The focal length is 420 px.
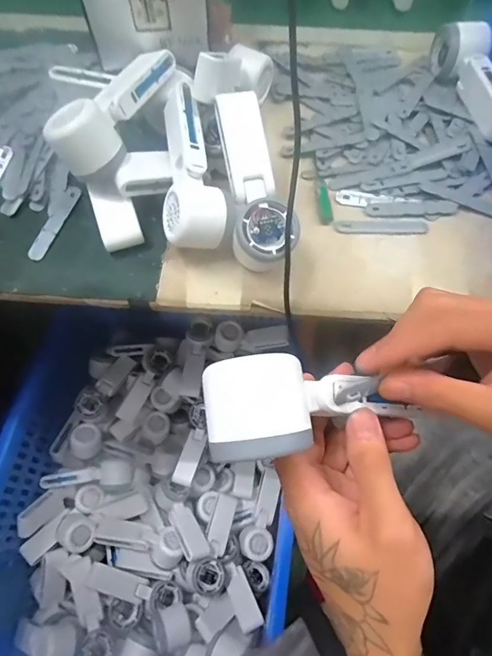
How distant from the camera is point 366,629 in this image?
0.221 meters

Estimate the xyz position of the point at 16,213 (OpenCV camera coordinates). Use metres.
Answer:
(-0.243, -0.121, 0.439)

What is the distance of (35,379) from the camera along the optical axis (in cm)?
79.3

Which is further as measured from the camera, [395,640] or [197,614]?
[197,614]

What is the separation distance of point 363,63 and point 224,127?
0.268 m

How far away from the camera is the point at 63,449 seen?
2.599 ft

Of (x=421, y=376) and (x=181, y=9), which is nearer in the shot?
(x=421, y=376)

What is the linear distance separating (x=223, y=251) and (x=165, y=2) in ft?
0.814

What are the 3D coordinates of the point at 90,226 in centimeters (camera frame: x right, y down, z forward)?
(-16.3, -10.6, 43.5)

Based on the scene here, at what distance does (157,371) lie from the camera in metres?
0.861

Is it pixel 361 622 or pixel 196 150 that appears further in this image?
pixel 196 150

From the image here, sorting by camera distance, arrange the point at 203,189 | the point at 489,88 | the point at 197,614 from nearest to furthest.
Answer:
1. the point at 203,189
2. the point at 489,88
3. the point at 197,614

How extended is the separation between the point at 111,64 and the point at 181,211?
222 millimetres

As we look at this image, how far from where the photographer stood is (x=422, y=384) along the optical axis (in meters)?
0.237

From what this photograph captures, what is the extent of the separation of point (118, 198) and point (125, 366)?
0.540 meters

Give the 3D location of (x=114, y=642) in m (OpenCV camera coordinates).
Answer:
(-0.210, 0.500, 0.662)

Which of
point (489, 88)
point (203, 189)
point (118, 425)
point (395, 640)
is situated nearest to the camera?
point (395, 640)

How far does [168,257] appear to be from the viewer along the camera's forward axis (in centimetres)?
41.5

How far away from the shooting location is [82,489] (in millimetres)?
809

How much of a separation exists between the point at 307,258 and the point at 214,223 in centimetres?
10.2

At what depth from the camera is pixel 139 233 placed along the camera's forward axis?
41.1cm

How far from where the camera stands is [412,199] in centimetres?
44.3

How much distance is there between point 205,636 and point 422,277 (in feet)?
2.092
